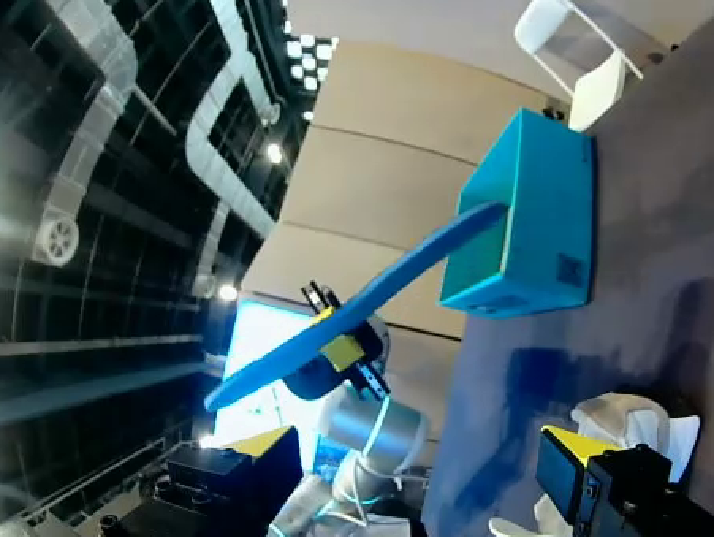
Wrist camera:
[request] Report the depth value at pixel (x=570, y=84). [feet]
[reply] 3.9
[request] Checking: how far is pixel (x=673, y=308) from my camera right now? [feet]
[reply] 0.7
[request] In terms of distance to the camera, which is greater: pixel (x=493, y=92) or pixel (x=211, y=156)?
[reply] pixel (x=211, y=156)
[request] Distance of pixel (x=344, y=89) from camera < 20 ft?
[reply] yes
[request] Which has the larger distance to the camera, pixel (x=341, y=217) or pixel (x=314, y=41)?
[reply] pixel (x=314, y=41)
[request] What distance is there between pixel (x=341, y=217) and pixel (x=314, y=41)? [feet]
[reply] 12.5
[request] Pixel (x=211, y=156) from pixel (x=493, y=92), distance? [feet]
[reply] 14.4
